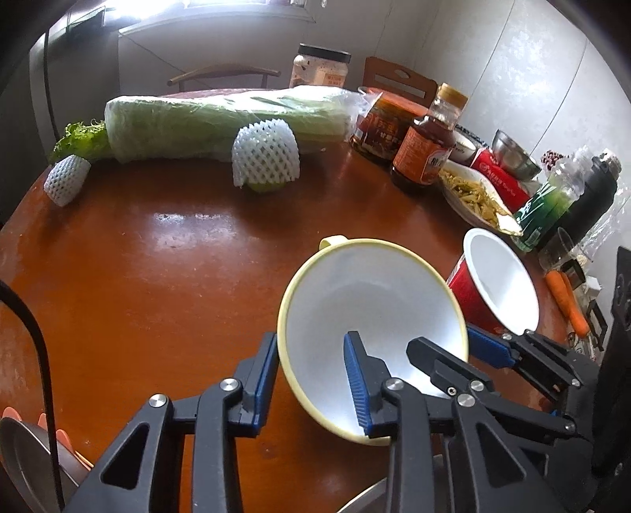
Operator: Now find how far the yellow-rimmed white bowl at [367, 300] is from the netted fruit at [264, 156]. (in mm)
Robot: 138
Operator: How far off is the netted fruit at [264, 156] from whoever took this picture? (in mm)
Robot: 179
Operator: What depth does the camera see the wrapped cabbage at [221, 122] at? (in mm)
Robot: 182
